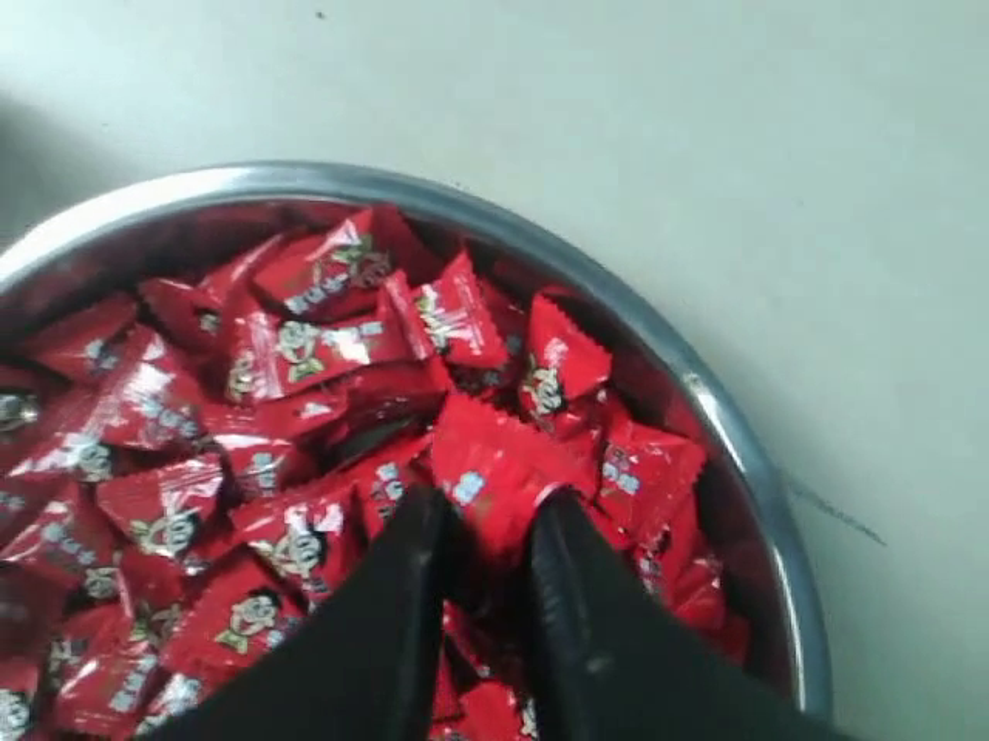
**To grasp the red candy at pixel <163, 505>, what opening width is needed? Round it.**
1 in

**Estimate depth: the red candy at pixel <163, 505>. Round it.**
7 in

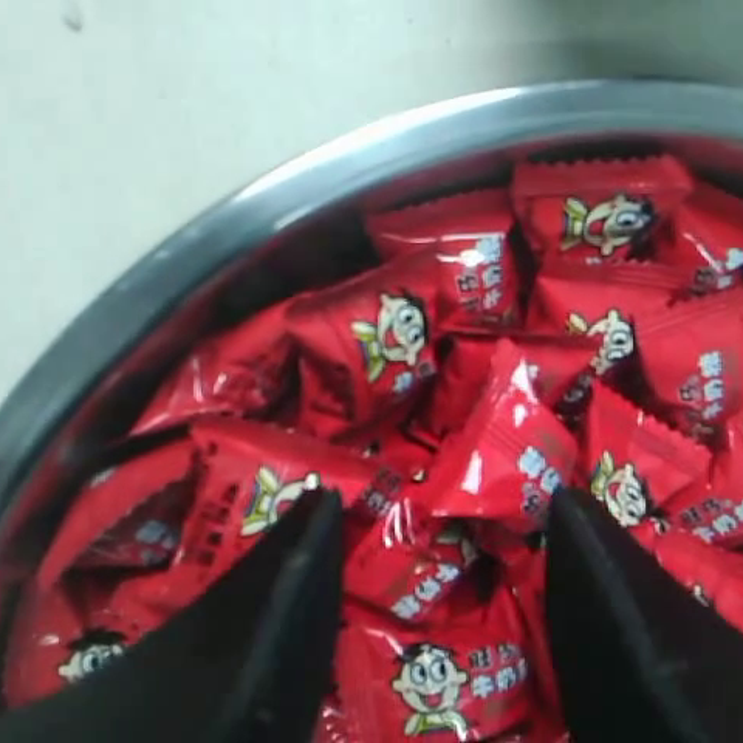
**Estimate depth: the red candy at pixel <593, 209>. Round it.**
5 in

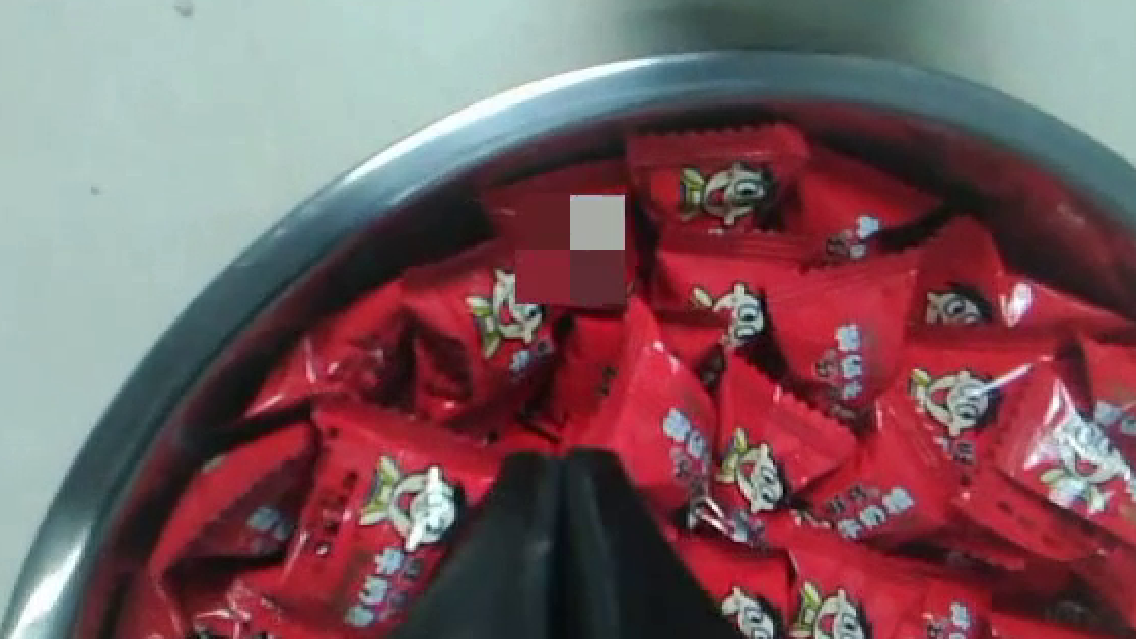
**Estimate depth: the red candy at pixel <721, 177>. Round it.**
6 in

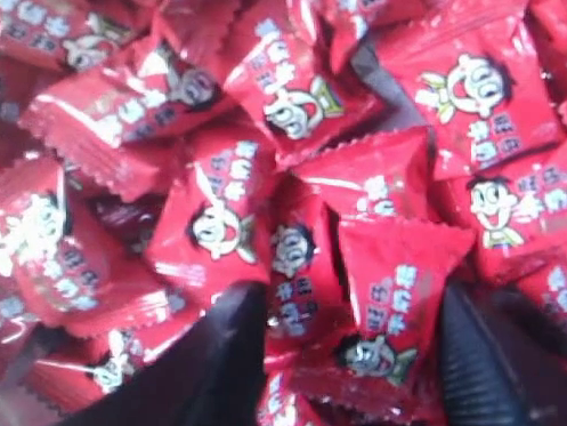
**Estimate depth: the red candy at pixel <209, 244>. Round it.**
4 in

